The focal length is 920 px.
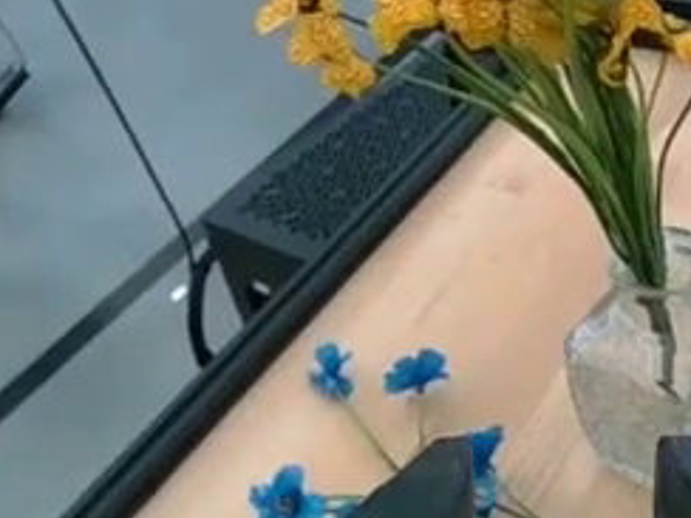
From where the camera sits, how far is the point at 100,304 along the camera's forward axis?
214.7 centimetres

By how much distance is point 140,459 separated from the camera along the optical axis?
50.0 cm

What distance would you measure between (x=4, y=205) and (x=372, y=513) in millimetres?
2656

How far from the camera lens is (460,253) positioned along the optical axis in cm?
61.1

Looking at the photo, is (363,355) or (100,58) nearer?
(363,355)

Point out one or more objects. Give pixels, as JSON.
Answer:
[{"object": "clear vase", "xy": [666, 355]}]

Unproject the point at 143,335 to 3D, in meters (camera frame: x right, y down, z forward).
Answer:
(-0.420, 0.167, 2.023)

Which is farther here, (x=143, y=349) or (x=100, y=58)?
(x=100, y=58)

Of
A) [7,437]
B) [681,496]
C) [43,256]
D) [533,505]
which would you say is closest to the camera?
[681,496]

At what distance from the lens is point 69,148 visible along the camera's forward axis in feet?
9.07

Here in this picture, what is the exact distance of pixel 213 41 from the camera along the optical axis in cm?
317.8

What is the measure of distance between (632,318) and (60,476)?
5.062 ft

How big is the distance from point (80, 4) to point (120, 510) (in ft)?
11.13

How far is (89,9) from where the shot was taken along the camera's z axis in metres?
3.54

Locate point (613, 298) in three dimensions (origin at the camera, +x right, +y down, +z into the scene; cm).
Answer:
(11.9, 1.7, 39.4)

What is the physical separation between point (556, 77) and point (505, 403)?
0.24m

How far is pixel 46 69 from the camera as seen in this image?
3.22 metres

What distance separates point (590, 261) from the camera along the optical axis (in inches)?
22.82
